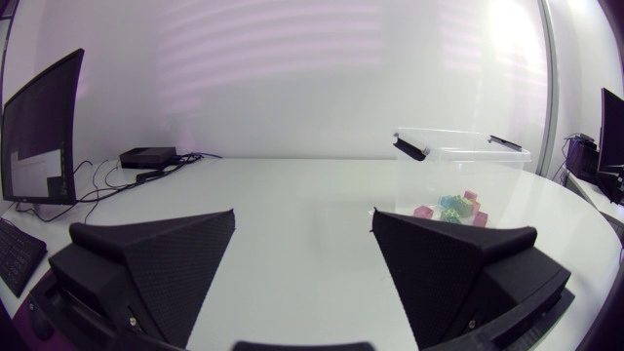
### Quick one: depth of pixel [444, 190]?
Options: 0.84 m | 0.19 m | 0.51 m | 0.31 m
0.31 m

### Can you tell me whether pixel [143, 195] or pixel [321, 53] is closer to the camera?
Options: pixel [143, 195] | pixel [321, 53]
pixel [143, 195]

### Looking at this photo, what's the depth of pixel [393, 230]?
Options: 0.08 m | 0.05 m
0.08 m

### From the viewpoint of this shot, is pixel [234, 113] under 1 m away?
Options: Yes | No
Yes

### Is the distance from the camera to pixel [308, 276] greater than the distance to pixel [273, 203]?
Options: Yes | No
No

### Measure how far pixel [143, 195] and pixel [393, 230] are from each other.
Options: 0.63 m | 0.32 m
0.63 m

